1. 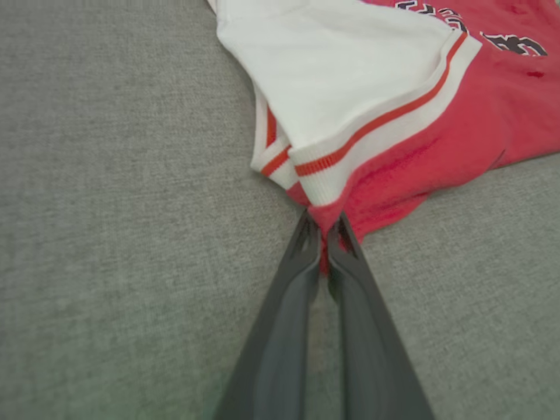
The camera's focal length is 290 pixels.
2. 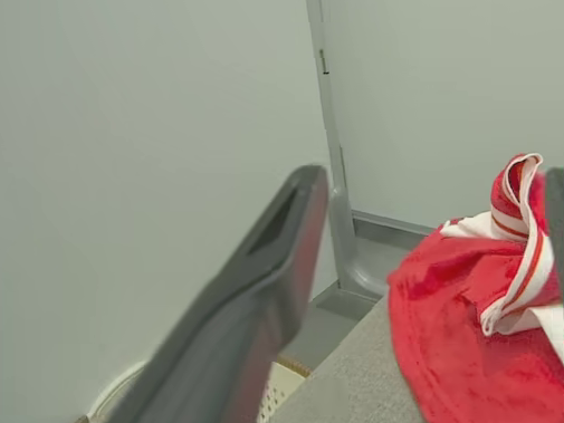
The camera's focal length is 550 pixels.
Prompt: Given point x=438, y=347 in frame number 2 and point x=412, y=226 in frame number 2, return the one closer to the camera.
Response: Point x=438, y=347 in frame number 2.

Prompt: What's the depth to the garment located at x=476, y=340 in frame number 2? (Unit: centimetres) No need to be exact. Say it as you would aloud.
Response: Thirty centimetres.

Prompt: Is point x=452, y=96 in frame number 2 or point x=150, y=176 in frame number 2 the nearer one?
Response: Point x=150, y=176 in frame number 2.

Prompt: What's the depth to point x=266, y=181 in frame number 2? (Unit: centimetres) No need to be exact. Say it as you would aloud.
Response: Eighty-two centimetres.

